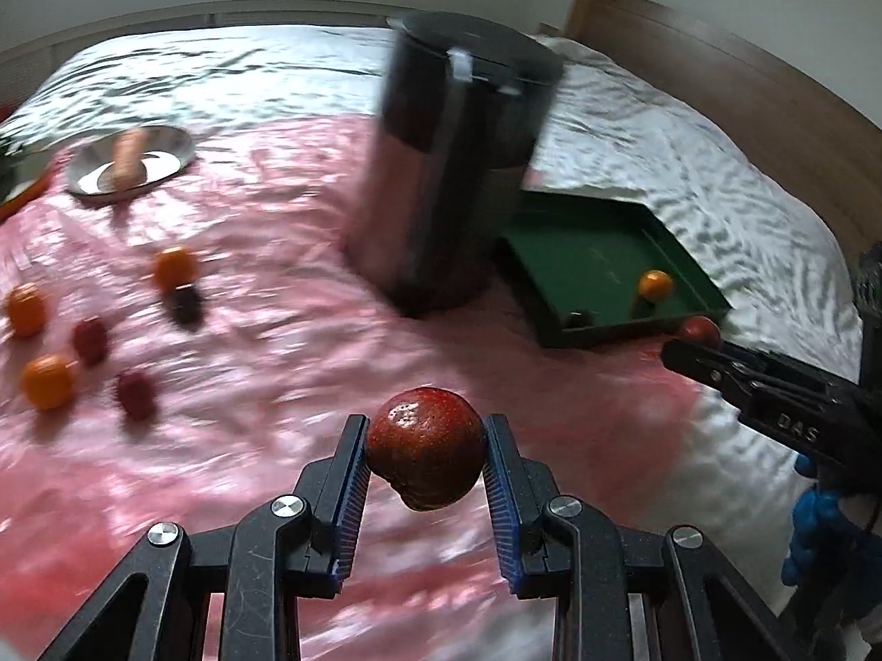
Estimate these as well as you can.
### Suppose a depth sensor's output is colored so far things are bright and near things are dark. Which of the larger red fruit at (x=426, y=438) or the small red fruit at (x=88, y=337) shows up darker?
the larger red fruit

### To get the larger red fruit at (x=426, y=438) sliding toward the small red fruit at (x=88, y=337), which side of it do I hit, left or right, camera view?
right

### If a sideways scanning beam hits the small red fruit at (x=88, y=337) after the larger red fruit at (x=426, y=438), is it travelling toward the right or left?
left

